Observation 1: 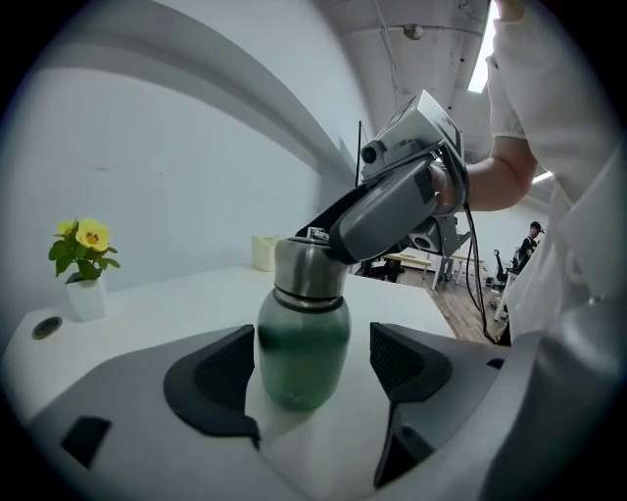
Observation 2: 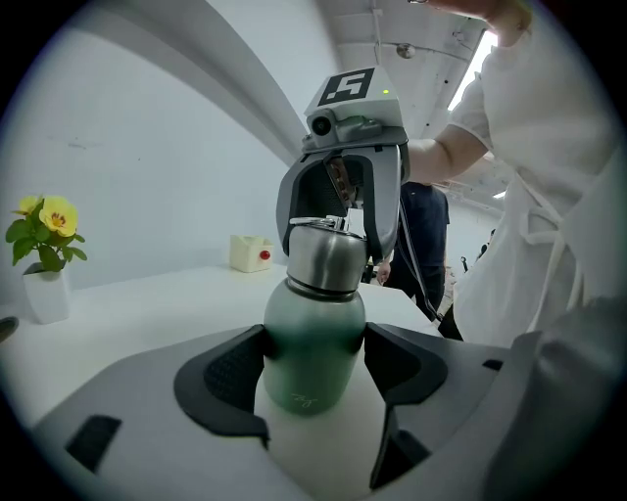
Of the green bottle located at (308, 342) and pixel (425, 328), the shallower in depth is the green bottle located at (308, 342).
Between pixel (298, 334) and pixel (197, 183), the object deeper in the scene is pixel (197, 183).
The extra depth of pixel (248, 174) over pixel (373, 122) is 0.53 m.
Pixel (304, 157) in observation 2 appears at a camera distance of 0.15 m.
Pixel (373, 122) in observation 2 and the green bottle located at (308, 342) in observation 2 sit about 0.19 m from each other.
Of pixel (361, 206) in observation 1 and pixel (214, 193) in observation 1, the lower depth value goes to pixel (361, 206) in observation 1.
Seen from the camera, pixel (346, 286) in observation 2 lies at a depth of 0.10 m.
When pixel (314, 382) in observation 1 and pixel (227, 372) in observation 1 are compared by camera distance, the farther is pixel (314, 382) in observation 1.
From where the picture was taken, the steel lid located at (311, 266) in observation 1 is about 0.10 m away.
